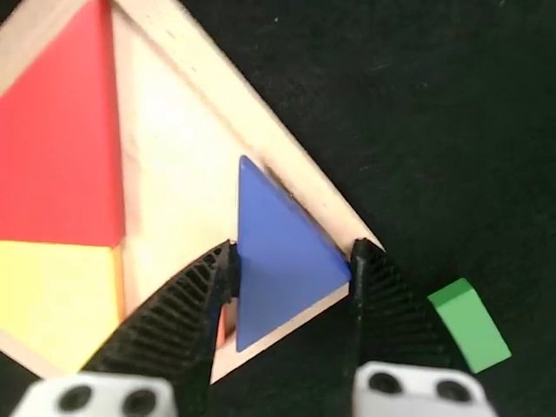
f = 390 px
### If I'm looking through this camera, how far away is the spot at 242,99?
~0.110 m

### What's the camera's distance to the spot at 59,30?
~0.098 m

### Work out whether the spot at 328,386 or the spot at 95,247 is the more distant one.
The spot at 328,386

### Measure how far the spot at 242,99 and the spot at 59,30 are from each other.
~0.048 m

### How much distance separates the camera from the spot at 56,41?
~0.098 m

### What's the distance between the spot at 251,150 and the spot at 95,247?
~0.057 m

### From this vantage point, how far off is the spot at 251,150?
~0.117 m

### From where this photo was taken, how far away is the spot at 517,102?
~0.117 m

